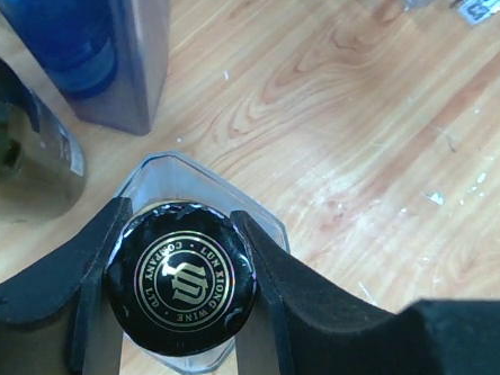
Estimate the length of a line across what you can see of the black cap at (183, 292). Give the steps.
Physical size ≈ 3.1 cm
Edge pixels: (160, 204), (199, 352)
Size in pixels = √((199 − 160)² + (352 − 204)²) = 153 px
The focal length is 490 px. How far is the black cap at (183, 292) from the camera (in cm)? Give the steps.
Depth = focal length × physical size / size in pixels = 490 × 3.1 / 153 = 9.9 cm
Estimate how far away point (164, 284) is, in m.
0.095
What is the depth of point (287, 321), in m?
0.069
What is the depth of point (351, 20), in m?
0.399
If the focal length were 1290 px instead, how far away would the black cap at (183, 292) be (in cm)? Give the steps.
Depth = focal length × physical size / size in pixels = 1290 × 3.1 / 153 = 26.1 cm
